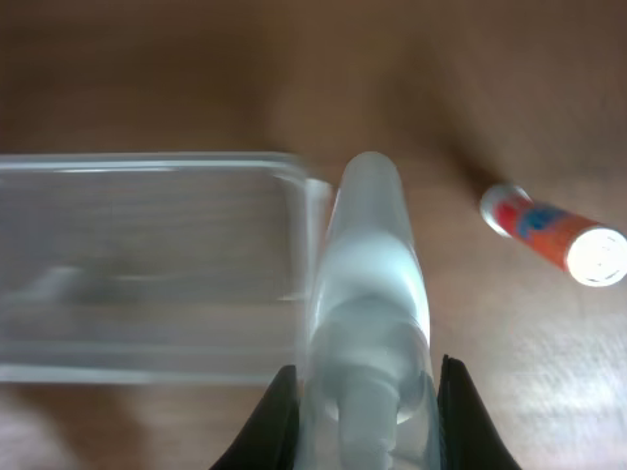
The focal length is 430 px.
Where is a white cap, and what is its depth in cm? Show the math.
Position in the image: (600, 255)
Edge pixels: (577, 280), (622, 235)
Size in pixels = √((622 - 577)² + (280 - 235)²) = 64 px
Physical size ≈ 2.8 cm
Distance from the camera = focal length × physical size / size in pixels = 430 × 2.8 / 64 = 18.8 cm
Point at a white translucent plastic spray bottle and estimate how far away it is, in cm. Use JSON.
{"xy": [379, 377], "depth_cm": 8.3}
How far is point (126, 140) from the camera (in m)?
0.338
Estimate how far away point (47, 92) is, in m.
0.337
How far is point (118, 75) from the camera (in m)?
0.330
